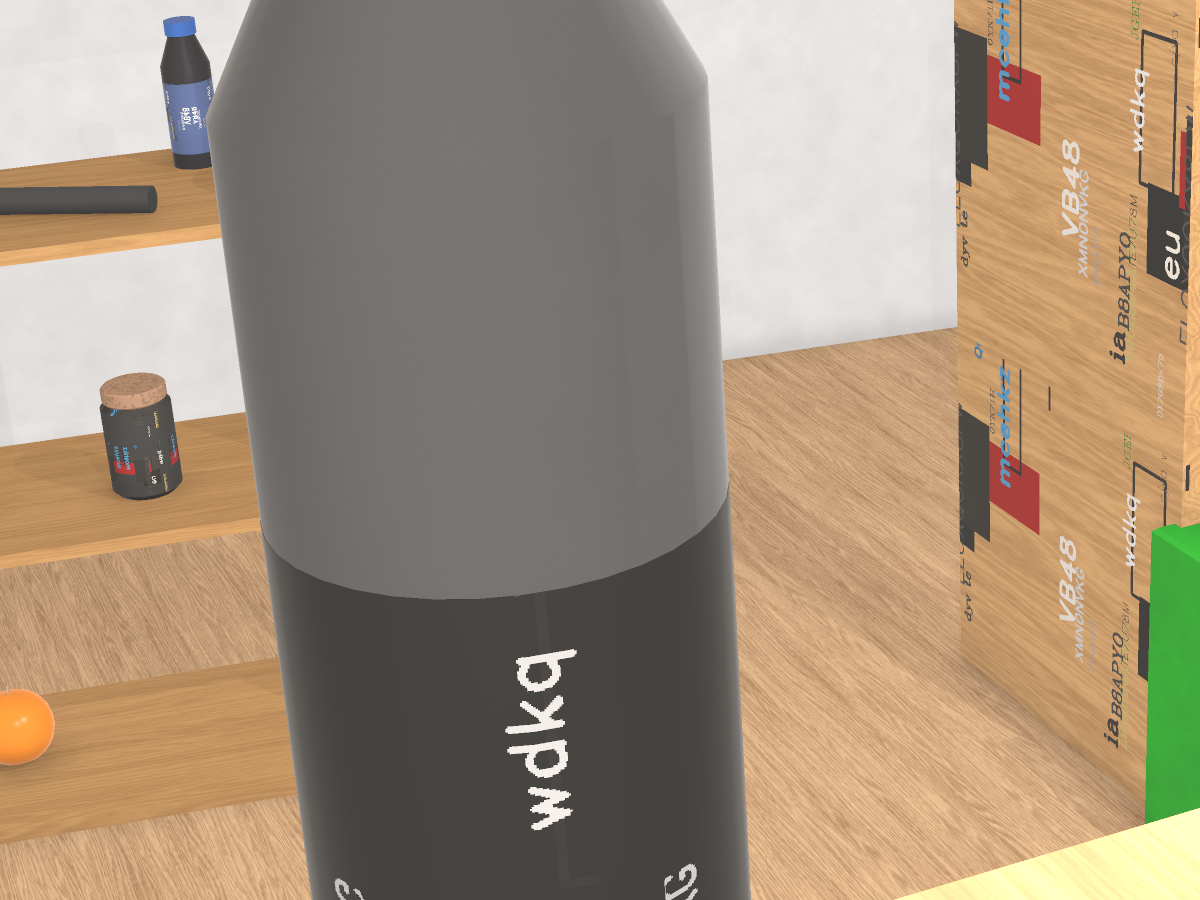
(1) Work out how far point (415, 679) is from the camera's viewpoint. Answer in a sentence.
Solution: Point (415, 679) lies at roughly 16.7 in from the camera.
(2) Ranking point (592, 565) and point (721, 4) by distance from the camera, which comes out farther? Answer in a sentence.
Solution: Between point (592, 565) and point (721, 4), the one lying at greater depth is point (721, 4).
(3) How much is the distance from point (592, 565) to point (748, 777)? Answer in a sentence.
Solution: The Euclidean distance from point (592, 565) to point (748, 777) measures 77.9 in.
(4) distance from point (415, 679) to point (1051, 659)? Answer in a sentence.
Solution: The actual distance between point (415, 679) and point (1051, 659) is close to 79.3 in.
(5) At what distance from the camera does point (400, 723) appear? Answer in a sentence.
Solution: The z-distance from the camera to point (400, 723) is 16.9 in.
